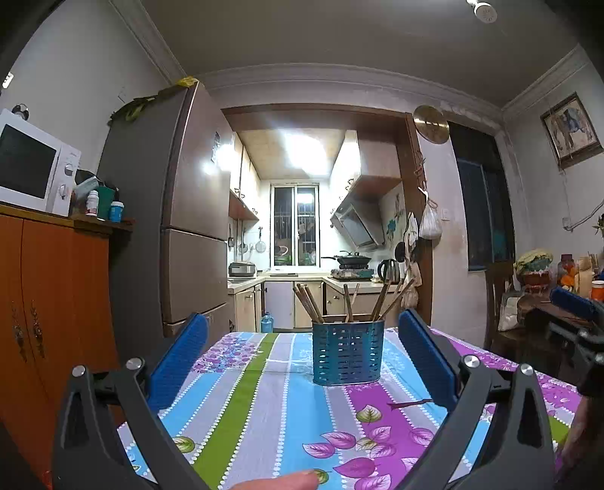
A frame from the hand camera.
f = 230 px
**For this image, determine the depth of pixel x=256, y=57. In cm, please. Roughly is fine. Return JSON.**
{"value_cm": 132}

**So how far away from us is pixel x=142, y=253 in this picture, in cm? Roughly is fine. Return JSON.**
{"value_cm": 73}

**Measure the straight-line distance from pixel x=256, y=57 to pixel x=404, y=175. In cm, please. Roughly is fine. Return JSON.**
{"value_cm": 151}

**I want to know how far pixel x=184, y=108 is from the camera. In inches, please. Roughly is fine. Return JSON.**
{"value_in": 30}

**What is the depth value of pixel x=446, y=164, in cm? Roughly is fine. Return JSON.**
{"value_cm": 145}

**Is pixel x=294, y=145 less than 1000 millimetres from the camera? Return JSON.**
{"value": false}

